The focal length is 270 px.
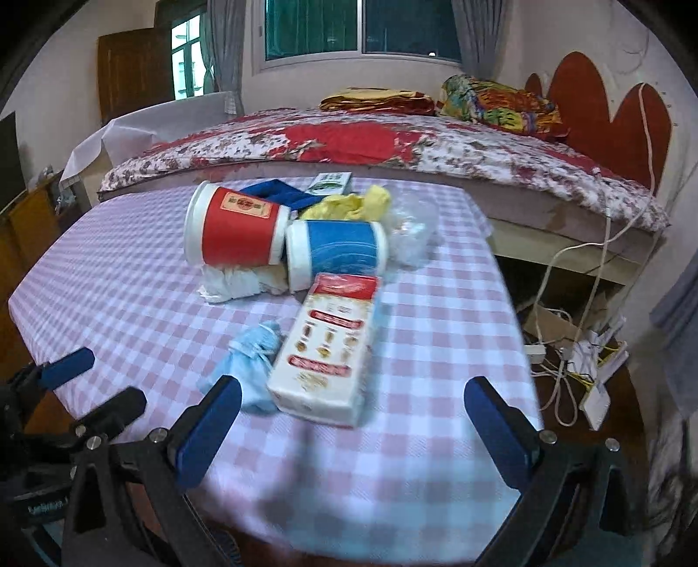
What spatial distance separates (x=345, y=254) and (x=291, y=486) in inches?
6.87

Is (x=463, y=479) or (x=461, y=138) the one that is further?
(x=461, y=138)

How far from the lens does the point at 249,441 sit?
14.7 cm

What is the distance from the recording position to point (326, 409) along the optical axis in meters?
0.14

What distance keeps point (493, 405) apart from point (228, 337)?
0.20m

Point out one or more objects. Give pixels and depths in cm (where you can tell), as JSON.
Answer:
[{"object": "red paper cup", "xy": [237, 231], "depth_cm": 18.9}, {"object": "clear plastic bag", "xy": [412, 231]}, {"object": "blue paper cup", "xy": [336, 253], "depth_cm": 21.4}, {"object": "flat white-and-red carton", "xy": [329, 349], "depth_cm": 16.0}, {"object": "crumpled pale blue cloth", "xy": [248, 361], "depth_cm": 16.1}, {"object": "worktop", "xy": [130, 279], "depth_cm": 28.2}]

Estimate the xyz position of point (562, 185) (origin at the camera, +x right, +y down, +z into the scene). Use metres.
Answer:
(0.459, -0.253, 0.411)

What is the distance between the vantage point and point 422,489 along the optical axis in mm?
123

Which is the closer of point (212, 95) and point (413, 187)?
point (413, 187)

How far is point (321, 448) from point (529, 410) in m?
0.15

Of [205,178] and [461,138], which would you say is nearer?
[461,138]

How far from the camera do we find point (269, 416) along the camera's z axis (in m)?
0.16

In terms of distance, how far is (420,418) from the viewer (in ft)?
0.52

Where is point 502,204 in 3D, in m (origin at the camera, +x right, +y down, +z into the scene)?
(0.325, -0.208, 0.489)

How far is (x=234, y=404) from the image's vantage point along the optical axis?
0.324 feet

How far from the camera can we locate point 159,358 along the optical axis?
7.61 inches

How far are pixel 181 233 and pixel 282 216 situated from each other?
28.2 cm

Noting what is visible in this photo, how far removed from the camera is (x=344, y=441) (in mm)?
149
